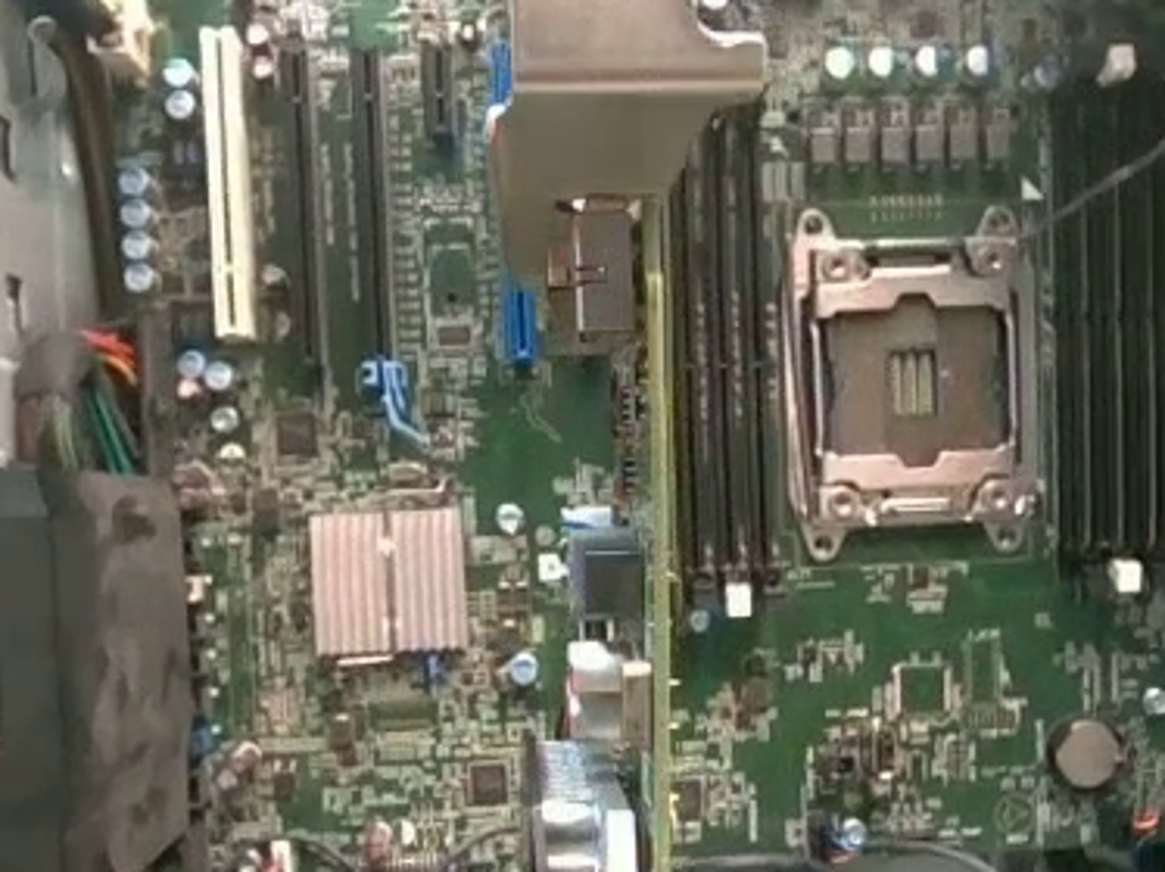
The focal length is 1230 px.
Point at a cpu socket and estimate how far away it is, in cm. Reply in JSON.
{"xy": [914, 334], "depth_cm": 36.1}
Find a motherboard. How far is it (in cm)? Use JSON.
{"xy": [932, 393], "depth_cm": 36.4}
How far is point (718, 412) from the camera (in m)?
0.360
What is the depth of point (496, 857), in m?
0.370
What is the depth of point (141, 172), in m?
0.347
